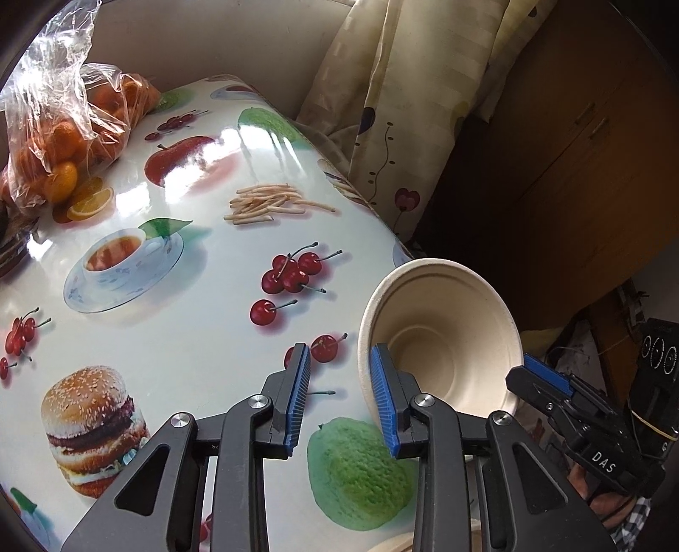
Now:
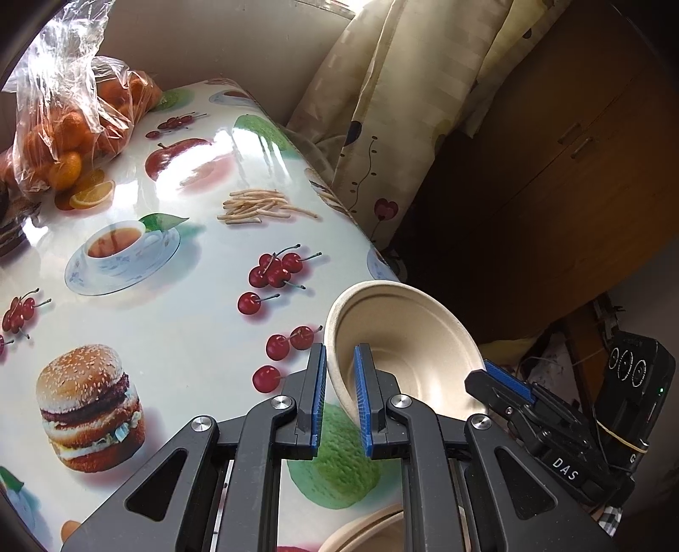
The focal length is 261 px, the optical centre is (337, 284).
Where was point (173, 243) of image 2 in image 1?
[176, 249]
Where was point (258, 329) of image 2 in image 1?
[274, 341]
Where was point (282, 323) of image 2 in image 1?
[302, 333]
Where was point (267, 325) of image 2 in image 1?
[284, 336]
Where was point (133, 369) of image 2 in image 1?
[138, 391]
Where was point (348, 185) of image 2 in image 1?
[366, 175]
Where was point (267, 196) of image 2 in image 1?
[278, 191]
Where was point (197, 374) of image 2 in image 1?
[208, 395]
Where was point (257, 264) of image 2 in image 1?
[270, 267]
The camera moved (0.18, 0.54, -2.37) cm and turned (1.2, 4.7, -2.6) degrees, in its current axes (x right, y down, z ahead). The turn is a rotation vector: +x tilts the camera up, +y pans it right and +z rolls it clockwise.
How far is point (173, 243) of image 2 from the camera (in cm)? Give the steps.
Match in image 1: (176, 249)
Lens distortion: too large to triangulate
Depth ~ 18.0 cm
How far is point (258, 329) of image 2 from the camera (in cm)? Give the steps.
Match in image 1: (274, 341)
Lens distortion: small
Without the rotation = (274, 341) rotated by (-1.2, -4.7, 2.6) degrees = (248, 345)
Parallax in y = 345 - 329 = 16 px
Pixels from centre = 345 - 284 = 61 px
Depth = (focal length * move down - pixels from centre * move ahead) / parallax = (261 * 0.54 - 61 * (-2.37)) / 16 = (140.94 - (-144.57)) / 16 = 285.51 / 16 = 17.8 cm
